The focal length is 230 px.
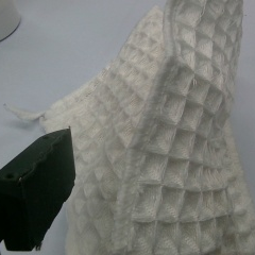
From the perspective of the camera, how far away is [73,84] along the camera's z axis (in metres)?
0.209

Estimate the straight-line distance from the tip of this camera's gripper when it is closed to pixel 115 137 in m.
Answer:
0.030

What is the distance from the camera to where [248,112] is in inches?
6.61

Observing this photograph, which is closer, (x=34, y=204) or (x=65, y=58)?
(x=34, y=204)

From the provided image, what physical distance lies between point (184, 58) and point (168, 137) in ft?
0.118

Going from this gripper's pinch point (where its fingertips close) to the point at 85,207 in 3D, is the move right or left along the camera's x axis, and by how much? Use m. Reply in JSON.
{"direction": "left", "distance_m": 0.041}

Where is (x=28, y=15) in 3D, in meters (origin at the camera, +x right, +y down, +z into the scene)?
(-0.116, -0.133, 0.285)

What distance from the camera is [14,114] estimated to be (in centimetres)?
18.8

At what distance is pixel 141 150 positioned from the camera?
87 mm

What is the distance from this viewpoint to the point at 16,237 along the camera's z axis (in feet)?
0.222

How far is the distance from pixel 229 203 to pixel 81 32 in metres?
0.223

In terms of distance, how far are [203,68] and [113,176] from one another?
6.7cm

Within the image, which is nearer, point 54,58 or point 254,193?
point 254,193

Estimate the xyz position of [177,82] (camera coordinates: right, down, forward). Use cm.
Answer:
(2.1, -1.9, 9.5)

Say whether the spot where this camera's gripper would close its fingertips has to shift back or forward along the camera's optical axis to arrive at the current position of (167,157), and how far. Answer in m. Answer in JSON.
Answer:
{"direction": "back", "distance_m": 0.021}

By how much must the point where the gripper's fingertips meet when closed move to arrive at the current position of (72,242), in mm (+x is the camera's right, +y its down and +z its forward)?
(-47, 51, 7)

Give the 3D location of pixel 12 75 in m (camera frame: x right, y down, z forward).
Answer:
(-0.105, -0.048, 0.224)

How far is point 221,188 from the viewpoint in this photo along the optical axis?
0.355 ft

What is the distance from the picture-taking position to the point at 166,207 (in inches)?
3.46

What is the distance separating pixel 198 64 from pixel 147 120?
40mm

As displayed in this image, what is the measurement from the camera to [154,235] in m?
0.082

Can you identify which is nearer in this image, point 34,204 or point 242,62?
point 34,204

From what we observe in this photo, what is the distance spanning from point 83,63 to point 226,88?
147mm

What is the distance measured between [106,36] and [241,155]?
178 mm

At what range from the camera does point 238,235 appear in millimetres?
117

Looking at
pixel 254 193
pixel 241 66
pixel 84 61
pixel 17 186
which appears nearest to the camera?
pixel 17 186

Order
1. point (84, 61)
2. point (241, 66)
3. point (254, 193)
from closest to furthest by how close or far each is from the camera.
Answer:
1. point (254, 193)
2. point (241, 66)
3. point (84, 61)
